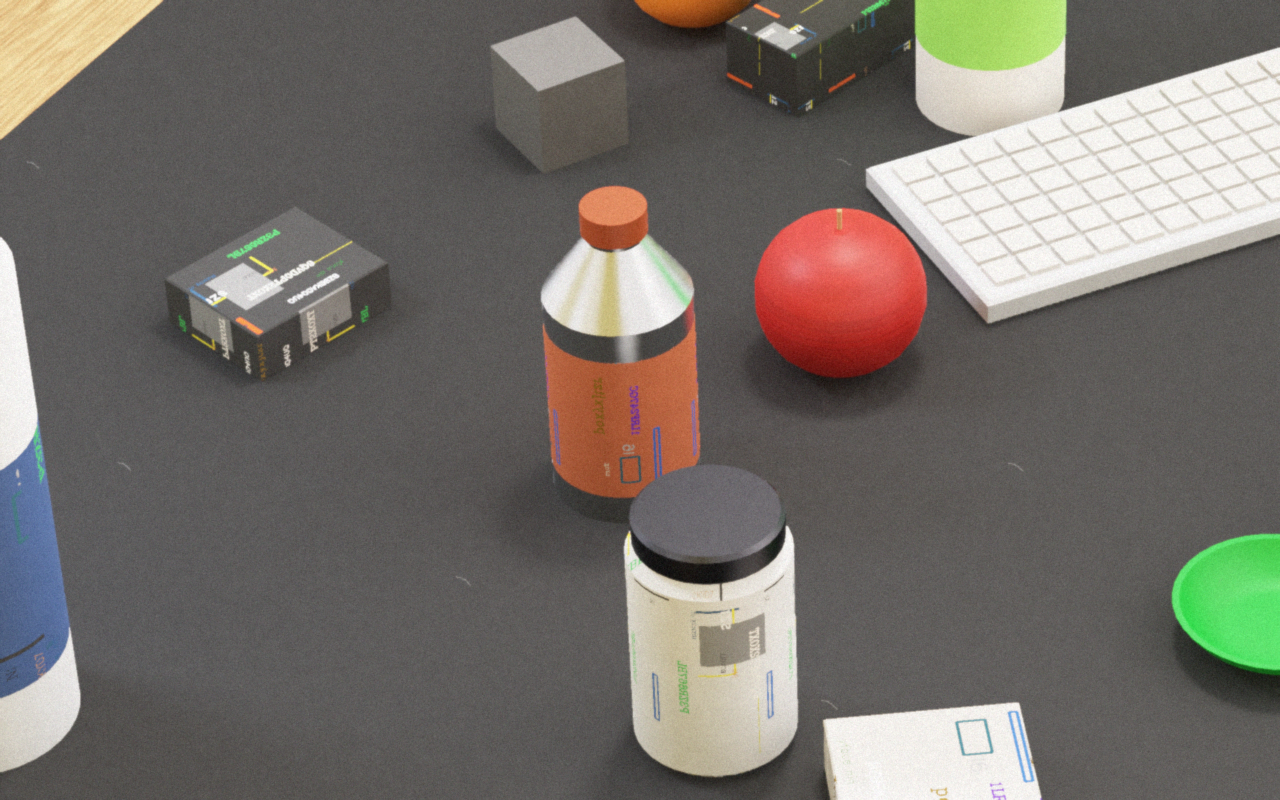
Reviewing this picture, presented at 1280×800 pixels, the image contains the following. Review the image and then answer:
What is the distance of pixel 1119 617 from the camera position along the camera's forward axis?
1.970 meters

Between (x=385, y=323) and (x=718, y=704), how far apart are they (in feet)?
1.234

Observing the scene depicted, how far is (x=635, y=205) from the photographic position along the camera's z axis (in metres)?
1.970

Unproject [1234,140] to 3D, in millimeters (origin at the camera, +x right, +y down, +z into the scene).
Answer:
(296, -129, 2231)

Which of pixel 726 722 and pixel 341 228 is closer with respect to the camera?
pixel 726 722

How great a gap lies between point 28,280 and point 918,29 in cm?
46.5

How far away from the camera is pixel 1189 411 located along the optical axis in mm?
2085

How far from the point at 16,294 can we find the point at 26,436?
64 mm

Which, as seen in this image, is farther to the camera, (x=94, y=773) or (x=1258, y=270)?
(x=1258, y=270)

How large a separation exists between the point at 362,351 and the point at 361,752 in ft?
0.946

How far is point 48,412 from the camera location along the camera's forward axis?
2.120m

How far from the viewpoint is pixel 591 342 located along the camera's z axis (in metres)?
1.976

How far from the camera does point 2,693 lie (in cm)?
189.4

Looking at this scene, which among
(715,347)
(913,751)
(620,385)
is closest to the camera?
(913,751)

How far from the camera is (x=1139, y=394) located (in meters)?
2.097

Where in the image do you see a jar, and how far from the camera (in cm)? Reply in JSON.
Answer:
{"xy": [711, 620], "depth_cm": 183.7}

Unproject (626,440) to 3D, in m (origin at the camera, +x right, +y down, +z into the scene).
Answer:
(-0.006, 0.018, 2.007)

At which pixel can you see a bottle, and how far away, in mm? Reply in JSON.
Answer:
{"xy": [618, 360], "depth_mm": 1980}

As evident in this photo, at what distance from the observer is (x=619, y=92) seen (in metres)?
2.260
